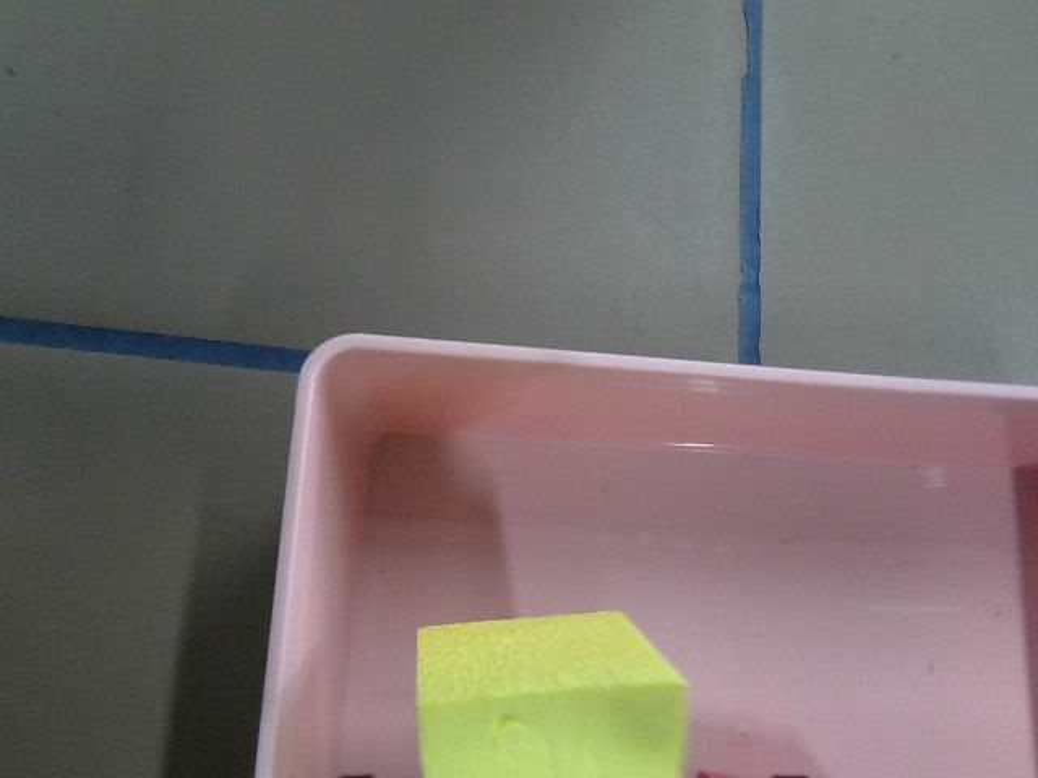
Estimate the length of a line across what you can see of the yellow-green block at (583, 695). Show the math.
Physical span ~ 5.9 cm
Edges: (417, 695), (686, 695)
Span in pixels = 686 - 417 = 269 px
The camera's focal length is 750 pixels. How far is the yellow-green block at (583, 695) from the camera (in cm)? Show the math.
Depth = focal length * physical span / span in pixels = 750 * 5.9 / 269 = 16.4 cm
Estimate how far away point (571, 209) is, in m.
0.333
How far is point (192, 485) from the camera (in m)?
0.290
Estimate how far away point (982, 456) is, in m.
0.309
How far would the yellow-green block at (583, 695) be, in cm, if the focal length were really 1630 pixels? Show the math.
Depth = focal length * physical span / span in pixels = 1630 * 5.9 / 269 = 35.8 cm
